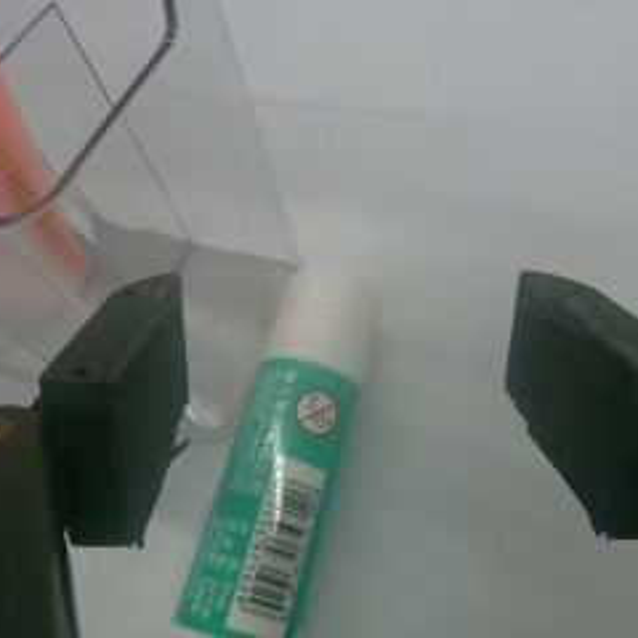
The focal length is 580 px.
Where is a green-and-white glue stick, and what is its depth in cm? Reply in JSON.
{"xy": [259, 543], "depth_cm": 10.9}
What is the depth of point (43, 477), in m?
0.062
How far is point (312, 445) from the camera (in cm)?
12.0
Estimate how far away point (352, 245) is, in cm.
17.5
